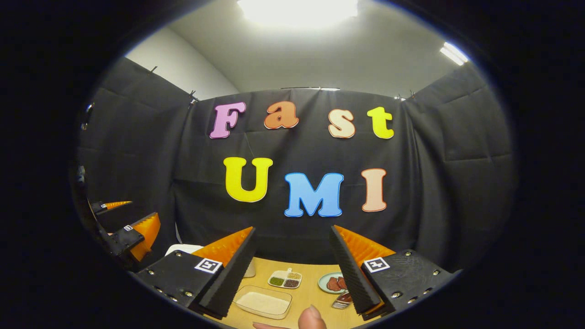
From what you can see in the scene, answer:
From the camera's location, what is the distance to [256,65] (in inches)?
74.96

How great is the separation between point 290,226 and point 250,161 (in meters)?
0.526

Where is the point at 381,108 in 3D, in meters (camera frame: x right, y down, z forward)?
(0.684, -0.512, 0.902)

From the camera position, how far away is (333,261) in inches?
30.21

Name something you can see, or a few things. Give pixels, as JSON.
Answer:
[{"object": "rice cooker", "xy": [180, 249]}]

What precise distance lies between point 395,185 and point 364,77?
2.381 m

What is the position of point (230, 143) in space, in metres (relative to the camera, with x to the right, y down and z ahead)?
(-0.439, -0.185, 0.938)

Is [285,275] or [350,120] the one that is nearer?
[285,275]

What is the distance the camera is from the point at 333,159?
0.879m

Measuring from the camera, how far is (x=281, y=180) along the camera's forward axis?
2.897ft

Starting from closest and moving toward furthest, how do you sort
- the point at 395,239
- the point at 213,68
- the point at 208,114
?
the point at 395,239, the point at 208,114, the point at 213,68

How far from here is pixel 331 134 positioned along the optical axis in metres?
0.906

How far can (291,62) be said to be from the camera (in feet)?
6.077

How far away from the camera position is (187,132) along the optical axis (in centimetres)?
98.2

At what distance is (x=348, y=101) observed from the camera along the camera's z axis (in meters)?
0.952

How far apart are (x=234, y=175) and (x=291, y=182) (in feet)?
1.234

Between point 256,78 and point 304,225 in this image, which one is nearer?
point 304,225

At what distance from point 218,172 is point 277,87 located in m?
2.526
